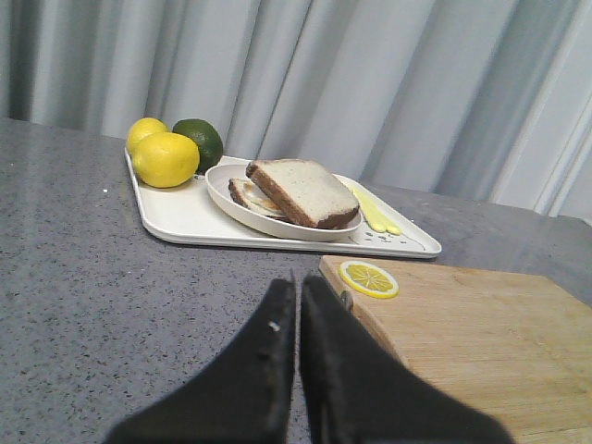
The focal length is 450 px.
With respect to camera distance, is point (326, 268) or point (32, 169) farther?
point (32, 169)

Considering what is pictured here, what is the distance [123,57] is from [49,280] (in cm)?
40.7

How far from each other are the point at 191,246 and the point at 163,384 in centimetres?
17.9

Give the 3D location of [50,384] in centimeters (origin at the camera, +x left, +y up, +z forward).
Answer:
(13.2, -9.8, 24.5)

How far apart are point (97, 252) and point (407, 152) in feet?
2.15

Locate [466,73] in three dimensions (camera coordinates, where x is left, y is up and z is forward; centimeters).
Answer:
(-31.8, 23.9, 85.4)

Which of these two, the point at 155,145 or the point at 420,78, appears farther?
the point at 420,78

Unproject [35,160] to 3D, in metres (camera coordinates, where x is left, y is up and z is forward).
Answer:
(0.290, 0.046, 0.509)

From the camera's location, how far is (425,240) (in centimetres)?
61.2

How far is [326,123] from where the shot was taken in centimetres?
81.4

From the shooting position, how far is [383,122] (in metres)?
0.83

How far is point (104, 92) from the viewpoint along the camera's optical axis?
65.7cm

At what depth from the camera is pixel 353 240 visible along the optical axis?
562 mm

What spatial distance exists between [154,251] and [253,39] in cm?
41.8

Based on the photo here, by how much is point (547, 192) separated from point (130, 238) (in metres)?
0.93

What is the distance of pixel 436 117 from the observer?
0.88 meters

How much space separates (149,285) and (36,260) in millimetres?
84

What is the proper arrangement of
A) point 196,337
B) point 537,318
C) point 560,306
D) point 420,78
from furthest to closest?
point 420,78, point 560,306, point 537,318, point 196,337

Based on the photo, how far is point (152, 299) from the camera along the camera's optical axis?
333 mm

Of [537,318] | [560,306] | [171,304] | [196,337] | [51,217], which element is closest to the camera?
[196,337]

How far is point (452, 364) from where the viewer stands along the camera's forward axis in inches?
13.71

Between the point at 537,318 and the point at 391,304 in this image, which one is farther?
the point at 537,318

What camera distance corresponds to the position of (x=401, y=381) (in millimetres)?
72
